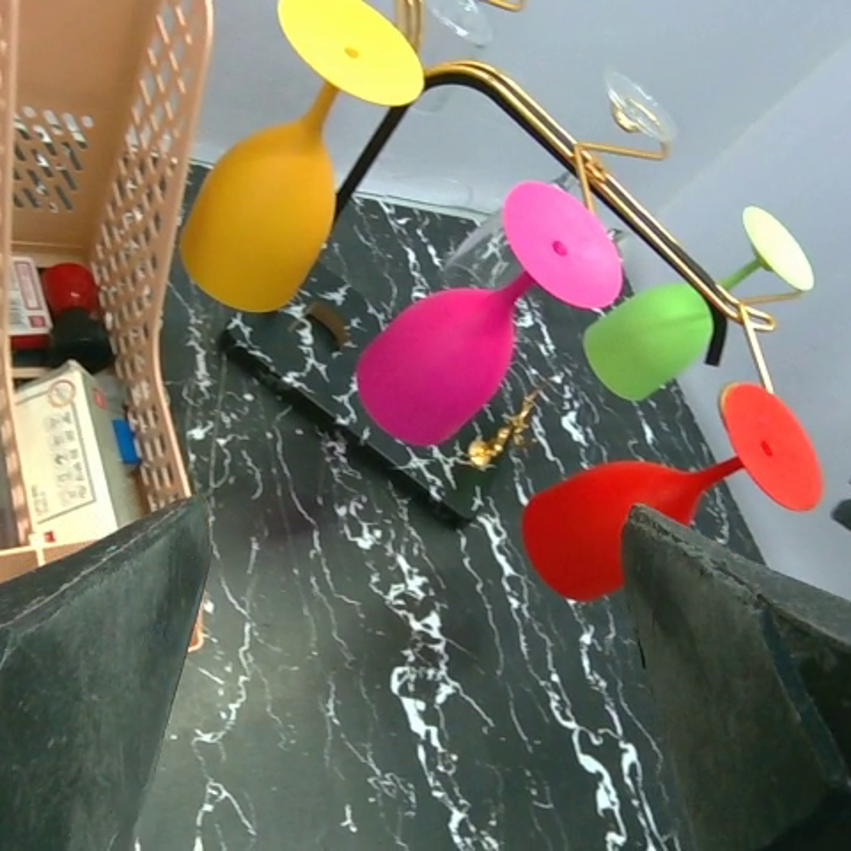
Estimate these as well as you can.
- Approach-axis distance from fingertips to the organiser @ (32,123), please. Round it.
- It's 33 cm.
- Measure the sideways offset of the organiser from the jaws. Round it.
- Probably 24 cm left.
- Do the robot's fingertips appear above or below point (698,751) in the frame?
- The robot's fingertips appear above point (698,751) in the frame.
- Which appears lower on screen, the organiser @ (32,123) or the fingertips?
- In the 2D image, the fingertips appear lower than the organiser @ (32,123).
